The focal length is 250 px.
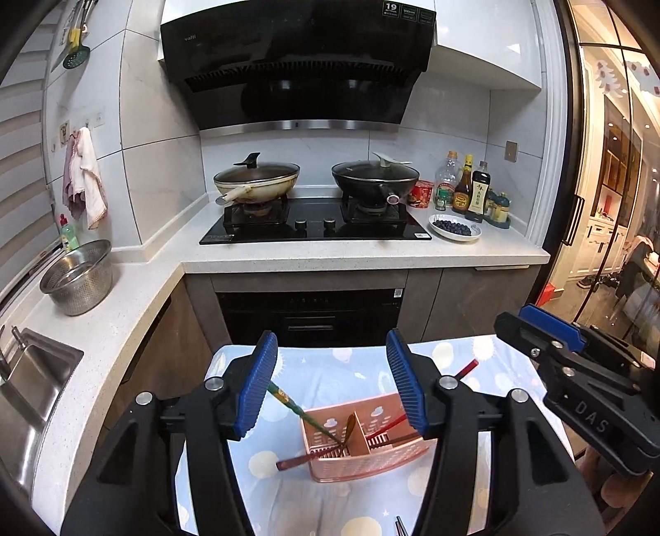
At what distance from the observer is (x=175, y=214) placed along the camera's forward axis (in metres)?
0.83

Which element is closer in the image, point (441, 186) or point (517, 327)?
point (517, 327)

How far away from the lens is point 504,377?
397mm

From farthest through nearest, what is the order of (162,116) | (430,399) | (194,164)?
1. (194,164)
2. (162,116)
3. (430,399)

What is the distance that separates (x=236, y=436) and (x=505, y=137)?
1387 mm

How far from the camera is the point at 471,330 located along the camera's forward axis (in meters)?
0.91

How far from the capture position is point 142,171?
587 millimetres

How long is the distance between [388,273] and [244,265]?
1.346ft

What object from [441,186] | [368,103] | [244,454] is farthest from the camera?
[441,186]

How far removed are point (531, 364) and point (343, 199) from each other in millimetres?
880

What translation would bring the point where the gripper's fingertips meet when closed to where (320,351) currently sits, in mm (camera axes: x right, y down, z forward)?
(-18, 117, 313)

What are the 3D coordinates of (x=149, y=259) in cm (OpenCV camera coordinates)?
(-56.6, -2.7, 65.1)

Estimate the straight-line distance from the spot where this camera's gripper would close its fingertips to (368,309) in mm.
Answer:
690

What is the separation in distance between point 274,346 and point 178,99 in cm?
107.3

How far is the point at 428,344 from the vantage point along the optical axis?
45.8 centimetres

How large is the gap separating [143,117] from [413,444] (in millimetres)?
984

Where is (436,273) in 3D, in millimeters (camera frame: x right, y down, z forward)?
(331, 17, 744)

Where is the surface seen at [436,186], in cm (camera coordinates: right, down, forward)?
(51.6, -39.7, 111.9)

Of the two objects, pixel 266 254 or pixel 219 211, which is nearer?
pixel 266 254

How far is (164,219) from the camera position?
29.65 inches

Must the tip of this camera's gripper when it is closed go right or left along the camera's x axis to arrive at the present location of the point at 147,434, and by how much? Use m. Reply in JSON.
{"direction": "left", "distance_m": 0.054}

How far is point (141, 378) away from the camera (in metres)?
0.42

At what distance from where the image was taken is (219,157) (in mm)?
1036

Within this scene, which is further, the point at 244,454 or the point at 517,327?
the point at 244,454

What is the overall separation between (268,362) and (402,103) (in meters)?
1.07

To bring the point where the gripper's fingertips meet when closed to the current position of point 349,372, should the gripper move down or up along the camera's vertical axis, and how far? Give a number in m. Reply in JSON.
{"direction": "down", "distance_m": 0.152}

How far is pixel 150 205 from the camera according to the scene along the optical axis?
2.156 ft
